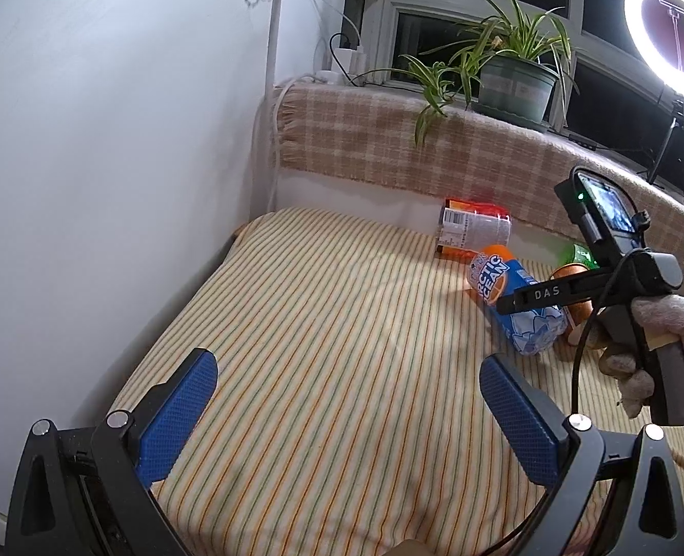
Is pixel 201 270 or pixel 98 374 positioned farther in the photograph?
pixel 201 270

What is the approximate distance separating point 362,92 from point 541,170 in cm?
28.4

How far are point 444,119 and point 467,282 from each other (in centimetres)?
22.4

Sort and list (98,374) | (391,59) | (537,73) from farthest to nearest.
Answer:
1. (391,59)
2. (537,73)
3. (98,374)

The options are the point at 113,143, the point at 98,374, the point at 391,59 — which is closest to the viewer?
the point at 113,143

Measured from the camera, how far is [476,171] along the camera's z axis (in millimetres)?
404

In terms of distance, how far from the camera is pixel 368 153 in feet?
1.427

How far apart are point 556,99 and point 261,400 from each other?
1.292m

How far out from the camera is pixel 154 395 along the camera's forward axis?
0.076 metres

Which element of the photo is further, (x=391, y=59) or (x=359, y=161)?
(x=391, y=59)

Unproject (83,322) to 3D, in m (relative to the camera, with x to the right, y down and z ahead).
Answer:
(-0.249, 0.046, 0.228)

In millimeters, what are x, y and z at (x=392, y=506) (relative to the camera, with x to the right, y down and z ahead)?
(33, 155, 172)

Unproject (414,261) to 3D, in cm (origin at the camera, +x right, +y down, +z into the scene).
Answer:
(9.6, -2.2, 41.2)

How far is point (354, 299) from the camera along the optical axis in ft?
1.111

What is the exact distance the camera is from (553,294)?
20.5cm

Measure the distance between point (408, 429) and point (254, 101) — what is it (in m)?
0.461

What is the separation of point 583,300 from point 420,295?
0.647 ft

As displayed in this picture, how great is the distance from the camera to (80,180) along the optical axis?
189 mm

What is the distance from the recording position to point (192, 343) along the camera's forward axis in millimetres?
266

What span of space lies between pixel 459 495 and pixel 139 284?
14.33 inches

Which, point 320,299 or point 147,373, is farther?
point 320,299

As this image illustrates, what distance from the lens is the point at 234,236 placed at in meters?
0.477

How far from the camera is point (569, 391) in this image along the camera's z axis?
250 millimetres
